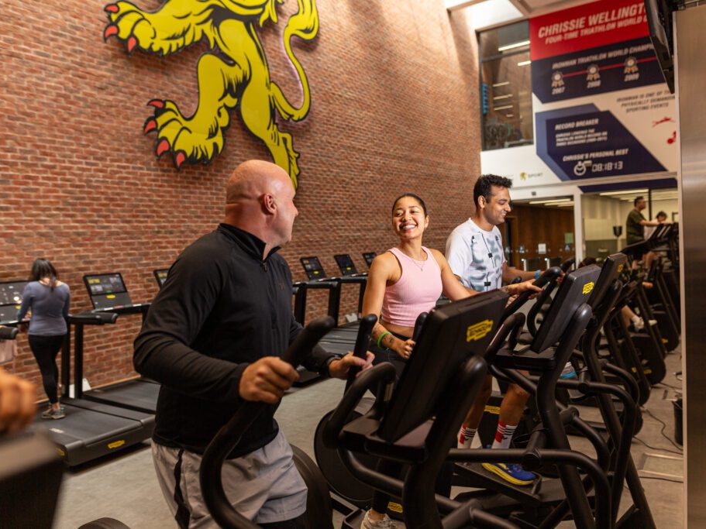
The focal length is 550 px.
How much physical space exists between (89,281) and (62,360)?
81 cm

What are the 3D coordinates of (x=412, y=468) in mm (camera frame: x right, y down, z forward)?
(126, 428, 1145)

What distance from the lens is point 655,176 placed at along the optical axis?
10.3 metres

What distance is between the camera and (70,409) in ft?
15.0

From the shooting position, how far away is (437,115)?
11770 millimetres

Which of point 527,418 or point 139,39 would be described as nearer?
point 527,418

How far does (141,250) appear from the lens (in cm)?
609

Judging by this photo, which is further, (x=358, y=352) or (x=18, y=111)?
(x=18, y=111)

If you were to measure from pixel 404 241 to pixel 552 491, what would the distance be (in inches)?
53.9

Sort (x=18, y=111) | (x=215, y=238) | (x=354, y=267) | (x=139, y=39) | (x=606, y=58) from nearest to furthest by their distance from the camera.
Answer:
1. (x=215, y=238)
2. (x=18, y=111)
3. (x=139, y=39)
4. (x=354, y=267)
5. (x=606, y=58)

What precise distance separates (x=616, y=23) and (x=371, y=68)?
16.7 feet

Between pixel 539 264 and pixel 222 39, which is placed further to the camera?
pixel 539 264

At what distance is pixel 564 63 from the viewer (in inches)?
441

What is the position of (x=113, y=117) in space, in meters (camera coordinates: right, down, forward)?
(-2.54, -1.56, 5.82)

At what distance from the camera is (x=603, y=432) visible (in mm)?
3720

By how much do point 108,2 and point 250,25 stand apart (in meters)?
2.11

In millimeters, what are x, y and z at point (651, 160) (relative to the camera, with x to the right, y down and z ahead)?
(5686, -1979, 10337)

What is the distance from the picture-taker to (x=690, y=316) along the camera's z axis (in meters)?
1.95

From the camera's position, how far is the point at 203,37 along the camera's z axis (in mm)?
6794

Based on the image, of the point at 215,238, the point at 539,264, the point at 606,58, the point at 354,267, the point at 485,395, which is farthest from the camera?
the point at 539,264

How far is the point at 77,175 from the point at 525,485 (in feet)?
16.5

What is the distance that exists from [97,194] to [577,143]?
9.23m

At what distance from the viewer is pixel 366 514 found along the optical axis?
90.1 inches
